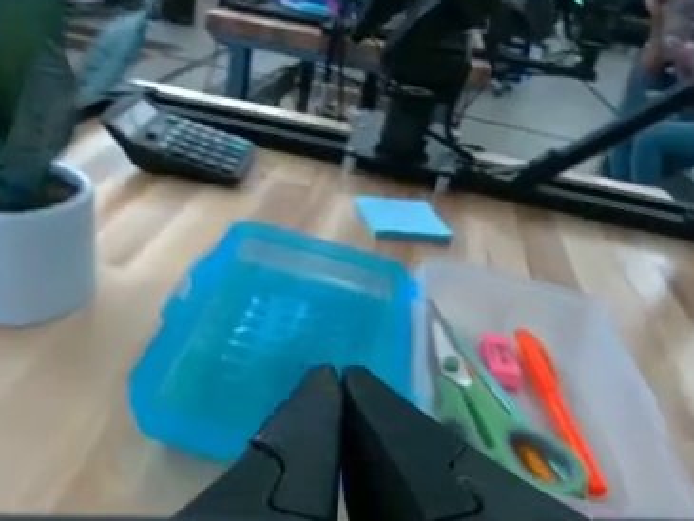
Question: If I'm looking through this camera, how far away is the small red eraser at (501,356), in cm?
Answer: 42.2

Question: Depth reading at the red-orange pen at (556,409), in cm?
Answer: 38.0

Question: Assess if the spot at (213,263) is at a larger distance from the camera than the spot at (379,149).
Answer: nope

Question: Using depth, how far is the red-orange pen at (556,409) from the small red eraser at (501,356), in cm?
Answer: 5.4

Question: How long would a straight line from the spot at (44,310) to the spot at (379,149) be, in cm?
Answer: 47.5

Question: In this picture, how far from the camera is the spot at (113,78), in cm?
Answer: 35.3

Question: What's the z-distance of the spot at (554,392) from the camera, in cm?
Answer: 39.3

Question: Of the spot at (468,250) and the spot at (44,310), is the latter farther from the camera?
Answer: nope

